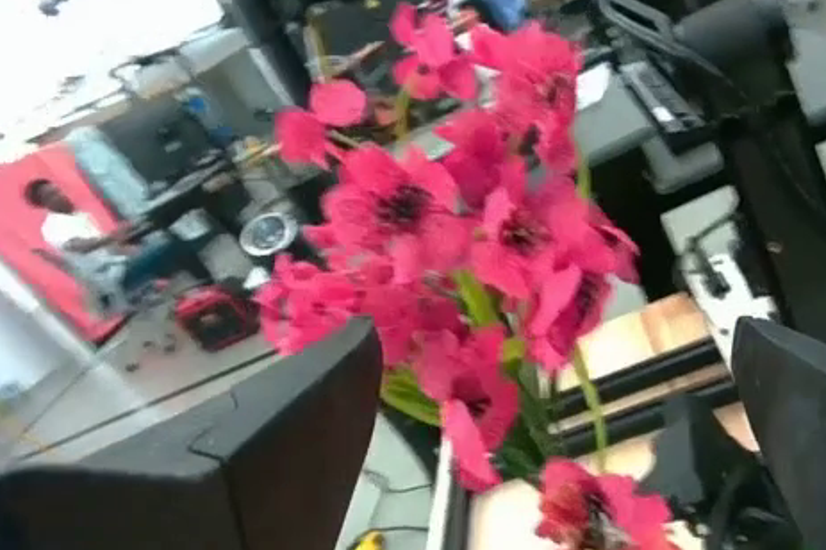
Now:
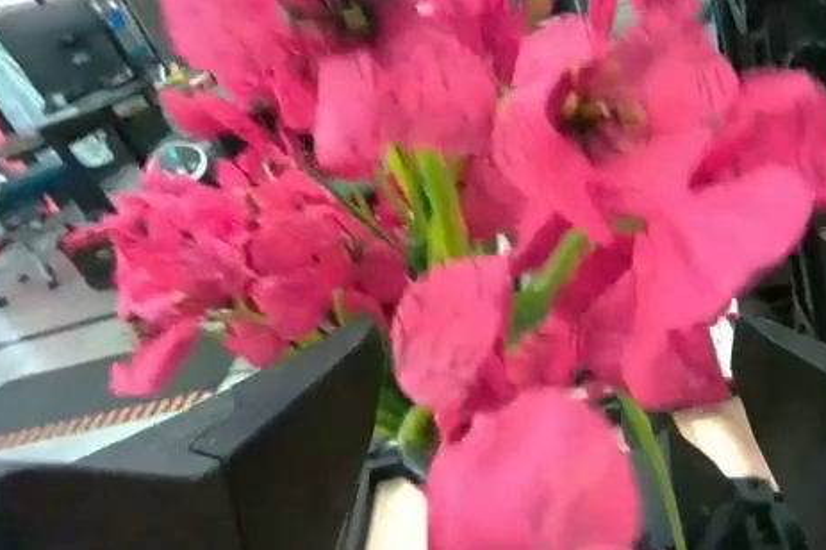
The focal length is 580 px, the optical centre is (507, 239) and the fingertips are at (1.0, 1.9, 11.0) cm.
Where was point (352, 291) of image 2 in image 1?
[424, 331]
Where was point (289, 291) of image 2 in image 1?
[386, 335]
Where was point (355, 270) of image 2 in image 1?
[427, 317]
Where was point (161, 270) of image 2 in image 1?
[310, 334]
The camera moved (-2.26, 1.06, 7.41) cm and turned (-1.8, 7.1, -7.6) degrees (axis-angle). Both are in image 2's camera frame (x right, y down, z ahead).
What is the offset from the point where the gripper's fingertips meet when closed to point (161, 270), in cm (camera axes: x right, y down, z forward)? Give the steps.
Match in image 1: (310, 334)
Lens distortion: small
With the camera's turn undone = (310, 334) rotated by (1.8, -7.1, 7.6) degrees = (217, 287)
Shift in x = 217 - 161 = 56 px
Pixels from centre = 217 - 507 = -290 px
Depth = (focal length · move right - pixels from centre · move ahead) / shift = (580 · (-2.26) - (-290) · 7.41) / 56 = (-1310.8 - (-2148.9)) / 56 = 838.1 / 56 = 15.0 cm
Right of the camera ≈ -9.1 cm
Down from the camera ≈ 0.8 cm
From the fingertips = (right, down, depth) - fingertips = (-9.1, 0.8, 15.0) - (1.0, 1.9, 11.0) = (-10.1, -1.1, 4.0) cm
Would closing now pinch that exact spot? no
